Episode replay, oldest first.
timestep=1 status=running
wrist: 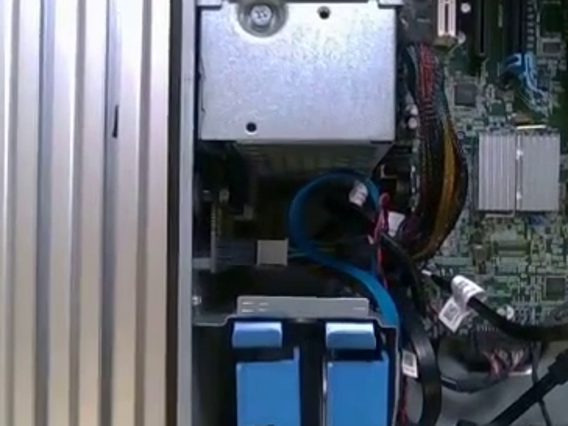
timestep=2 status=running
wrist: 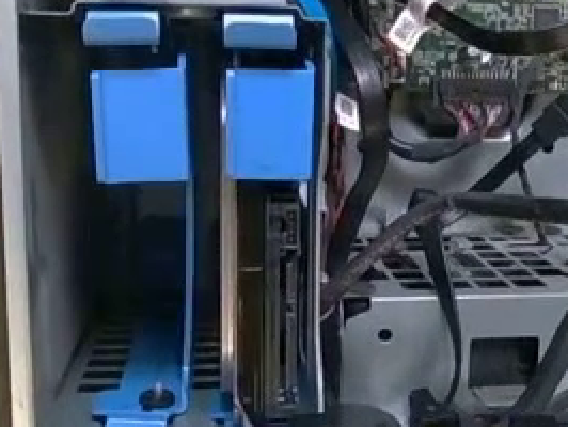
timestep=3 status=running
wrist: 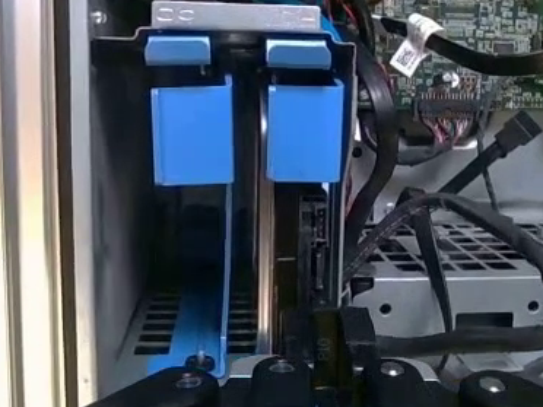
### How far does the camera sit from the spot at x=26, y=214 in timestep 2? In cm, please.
18.8

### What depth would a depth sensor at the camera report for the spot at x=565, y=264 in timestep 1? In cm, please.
33.5

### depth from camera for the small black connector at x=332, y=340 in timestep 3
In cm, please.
15.7

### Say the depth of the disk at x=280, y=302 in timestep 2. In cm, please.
21.3

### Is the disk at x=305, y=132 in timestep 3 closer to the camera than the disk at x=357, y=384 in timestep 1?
yes

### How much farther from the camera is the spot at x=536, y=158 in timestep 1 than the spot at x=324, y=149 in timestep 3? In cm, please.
17.6

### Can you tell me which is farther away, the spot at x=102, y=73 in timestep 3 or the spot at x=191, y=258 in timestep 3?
spot at x=191, y=258 in timestep 3

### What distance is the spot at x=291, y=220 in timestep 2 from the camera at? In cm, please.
20.8

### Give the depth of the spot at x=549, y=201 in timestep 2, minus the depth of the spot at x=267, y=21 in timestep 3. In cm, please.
20.3

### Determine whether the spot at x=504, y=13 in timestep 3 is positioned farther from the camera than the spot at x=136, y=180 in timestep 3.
yes

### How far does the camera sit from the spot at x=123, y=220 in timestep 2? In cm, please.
34.4

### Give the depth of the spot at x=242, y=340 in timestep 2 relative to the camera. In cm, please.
21.4

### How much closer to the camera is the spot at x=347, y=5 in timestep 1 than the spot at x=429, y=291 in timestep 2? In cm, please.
7.5

